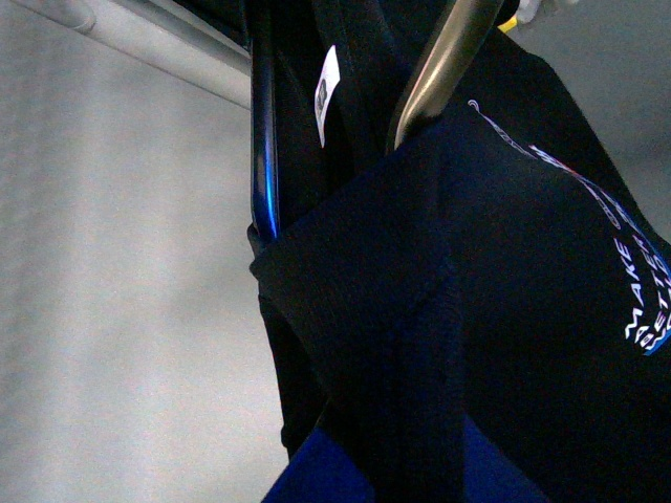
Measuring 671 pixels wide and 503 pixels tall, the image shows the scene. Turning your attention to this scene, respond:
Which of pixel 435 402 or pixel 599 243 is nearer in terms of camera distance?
pixel 435 402

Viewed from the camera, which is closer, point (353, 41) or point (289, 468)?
point (289, 468)

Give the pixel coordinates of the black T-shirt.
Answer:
(472, 263)

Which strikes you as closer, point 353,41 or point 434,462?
point 434,462

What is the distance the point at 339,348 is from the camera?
0.069 meters

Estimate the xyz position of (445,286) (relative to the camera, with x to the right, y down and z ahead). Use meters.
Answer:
(0.018, 0.005, 0.069)

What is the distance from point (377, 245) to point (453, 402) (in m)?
0.028

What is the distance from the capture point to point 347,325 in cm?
6.8

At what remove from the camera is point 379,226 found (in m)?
0.070

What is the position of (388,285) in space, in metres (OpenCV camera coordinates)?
(0.009, 0.005, 0.068)

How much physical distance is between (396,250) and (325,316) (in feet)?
0.053

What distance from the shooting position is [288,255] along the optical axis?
7.4 centimetres

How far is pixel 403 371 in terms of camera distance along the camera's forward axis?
6.6 cm

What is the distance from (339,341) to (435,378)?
0.65 inches

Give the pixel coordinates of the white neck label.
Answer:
(327, 94)

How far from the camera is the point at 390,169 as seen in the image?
0.235 ft

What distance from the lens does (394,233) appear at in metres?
0.070

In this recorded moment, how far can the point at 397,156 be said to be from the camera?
72mm
